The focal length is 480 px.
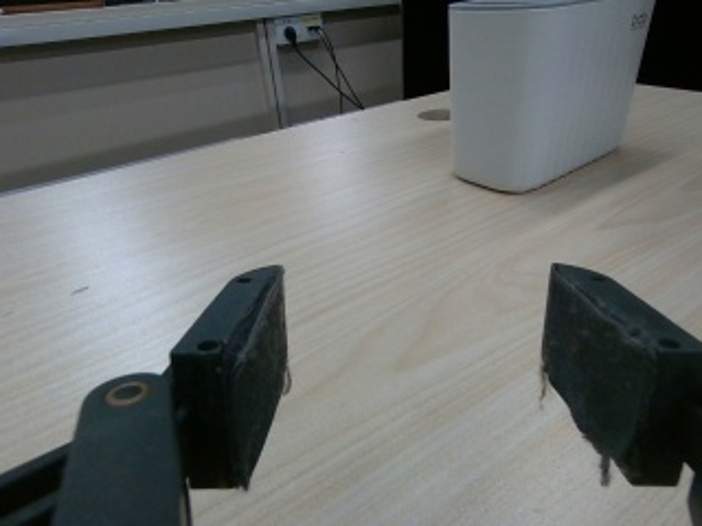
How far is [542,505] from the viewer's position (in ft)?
0.436

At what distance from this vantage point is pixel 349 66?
5.638 feet

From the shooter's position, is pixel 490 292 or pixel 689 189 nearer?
pixel 490 292

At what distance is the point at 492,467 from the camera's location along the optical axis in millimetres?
144

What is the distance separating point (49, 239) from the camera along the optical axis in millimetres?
307

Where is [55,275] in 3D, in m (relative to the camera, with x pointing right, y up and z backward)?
(-0.159, -0.007, -0.266)

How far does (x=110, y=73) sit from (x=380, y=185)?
4.314ft

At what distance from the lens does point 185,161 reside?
1.390 feet

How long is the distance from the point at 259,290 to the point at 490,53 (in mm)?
248

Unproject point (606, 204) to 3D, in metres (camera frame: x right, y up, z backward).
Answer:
(0.161, 0.037, -0.289)

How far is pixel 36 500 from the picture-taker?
0.063m

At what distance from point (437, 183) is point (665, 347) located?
0.284 meters

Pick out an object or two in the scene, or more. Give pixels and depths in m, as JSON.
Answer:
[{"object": "bin", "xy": [542, 88], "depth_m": 0.272}]

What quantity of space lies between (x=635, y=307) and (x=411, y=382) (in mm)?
109

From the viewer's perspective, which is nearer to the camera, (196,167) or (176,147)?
(196,167)

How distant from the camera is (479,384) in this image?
0.173m

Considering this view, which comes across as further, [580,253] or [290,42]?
[290,42]

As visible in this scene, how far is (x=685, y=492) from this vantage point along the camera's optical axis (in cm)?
12.6
